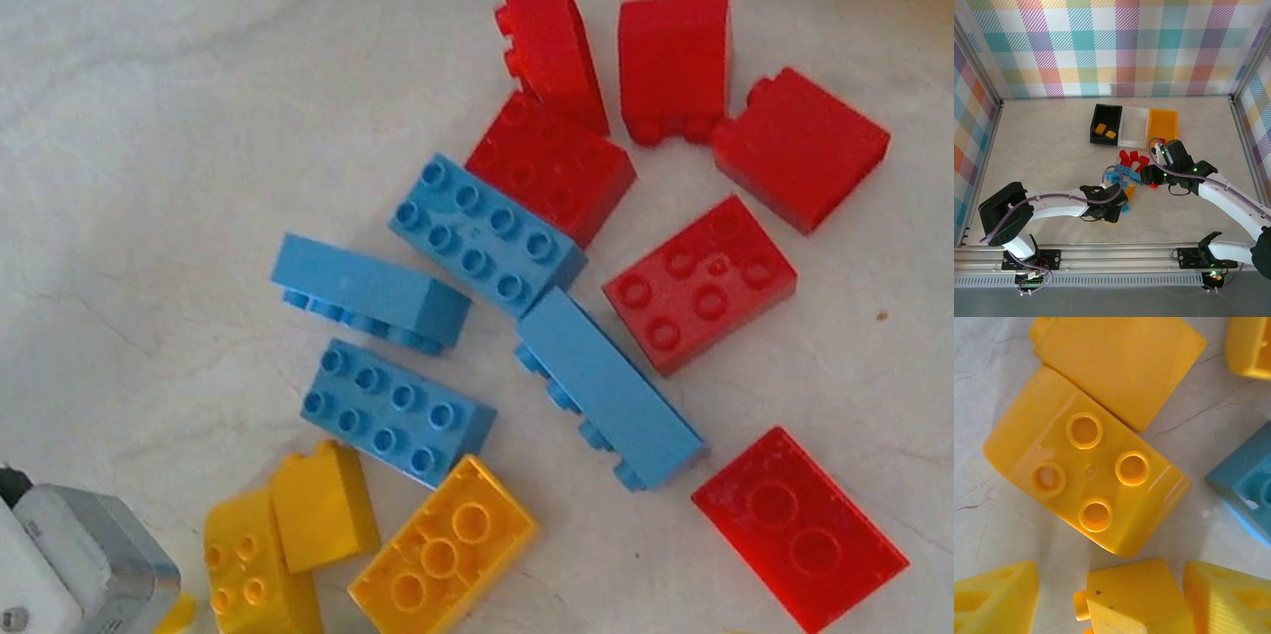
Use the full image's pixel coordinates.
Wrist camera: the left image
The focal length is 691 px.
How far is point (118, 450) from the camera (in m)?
0.307
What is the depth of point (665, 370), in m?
0.212
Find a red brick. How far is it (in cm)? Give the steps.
Location: (798, 527)
Edges: (736, 458), (860, 600)
Span in the image = sqrt((860 - 736)^2 + (600 - 458)^2) = 189 px
True span: about 4.7 cm
Depth = focal length * true span / span in the image = 691 * 4.7 / 189 = 17.2 cm
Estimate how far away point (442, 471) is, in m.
0.226
